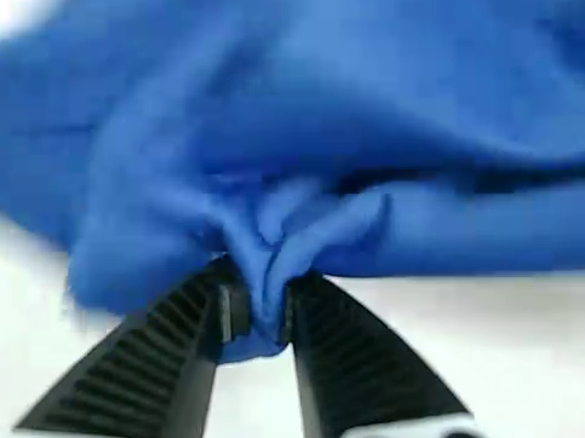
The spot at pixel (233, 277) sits 0.123m from the camera.
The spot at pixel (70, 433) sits 0.079m from the camera.
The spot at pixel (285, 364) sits 0.153m from the camera.
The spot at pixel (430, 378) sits 0.092m from the camera.
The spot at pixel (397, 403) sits 0.086m from the camera.
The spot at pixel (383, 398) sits 0.087m from the camera.
